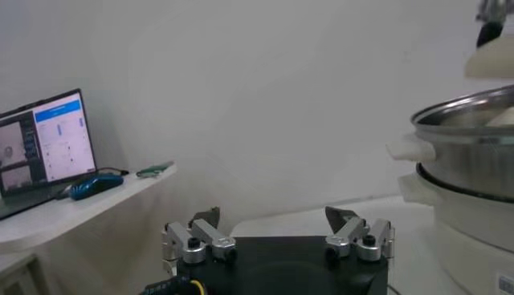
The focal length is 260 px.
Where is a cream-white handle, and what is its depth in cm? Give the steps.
Position in the image: (409, 148)
Edges: (386, 145), (434, 149)
Span in the image = sqrt((434 - 386)^2 + (149 - 145)^2) = 48 px
Physical span: about 6.4 cm
Depth = focal length * physical span / span in the image = 260 * 6.4 / 48 = 34.7 cm
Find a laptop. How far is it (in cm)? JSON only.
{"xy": [46, 157], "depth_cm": 74.1}
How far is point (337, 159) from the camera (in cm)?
66.5
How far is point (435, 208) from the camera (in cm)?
35.2
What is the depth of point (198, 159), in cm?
75.3
